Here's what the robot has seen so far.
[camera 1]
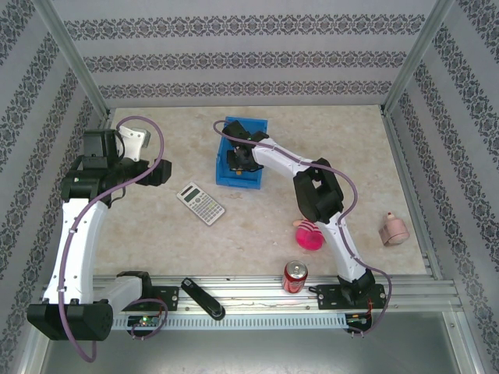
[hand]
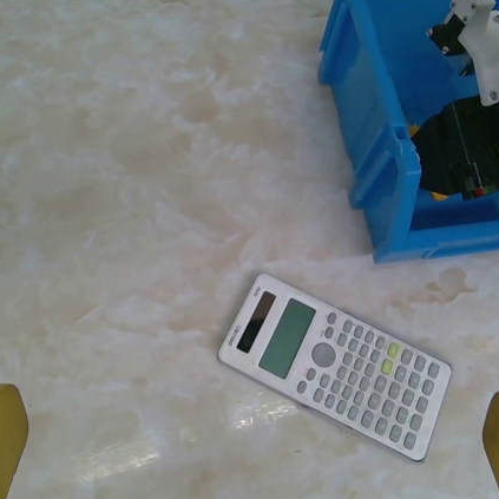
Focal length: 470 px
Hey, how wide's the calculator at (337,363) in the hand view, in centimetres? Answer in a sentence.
The span of the calculator at (337,363) in the hand view from edge to edge is 7.7 centimetres.
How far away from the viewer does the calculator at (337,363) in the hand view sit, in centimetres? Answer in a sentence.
Seen from the camera, the calculator at (337,363) in the hand view lies at a depth of 35.5 centimetres.
